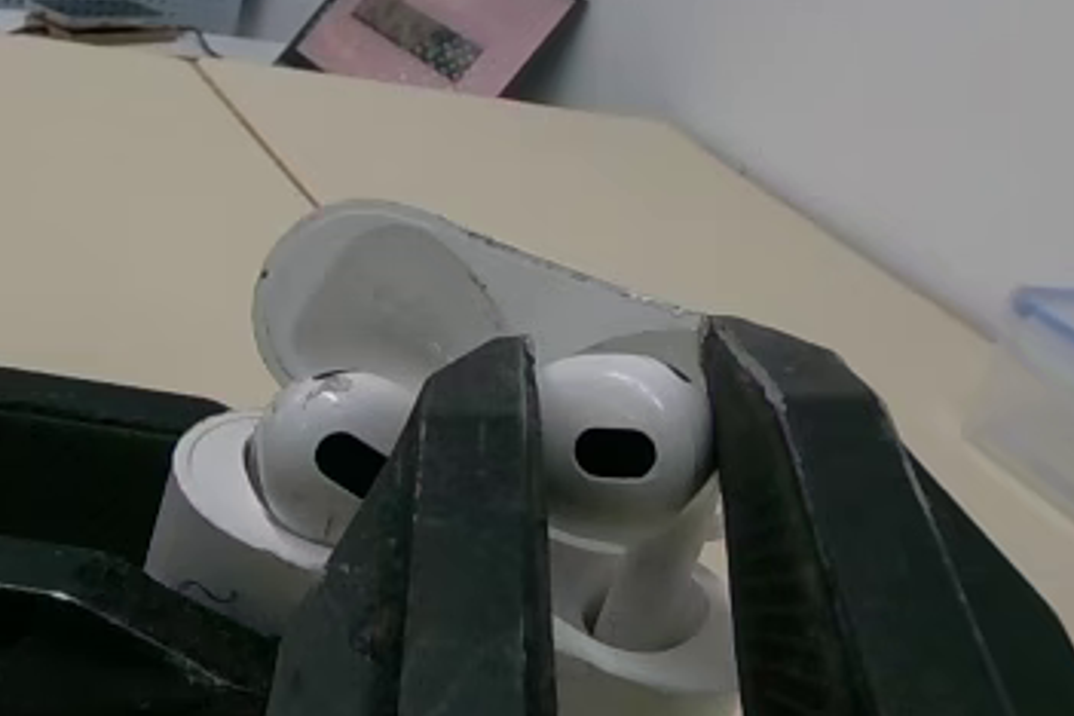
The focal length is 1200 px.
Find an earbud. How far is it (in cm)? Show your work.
Pixel: (325, 436)
Opposite edges: (276, 518), (362, 374)
Apparent size = sqrt((362 - 276)^2 + (518 - 374)^2) = 168 px
Actual size ≈ 1.4 cm
Distance from the camera = focal length * actual size / apparent size = 1200 * 1.4 / 168 = 10.0 cm
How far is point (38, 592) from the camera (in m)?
0.09
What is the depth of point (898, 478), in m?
0.07
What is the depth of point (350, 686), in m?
0.06
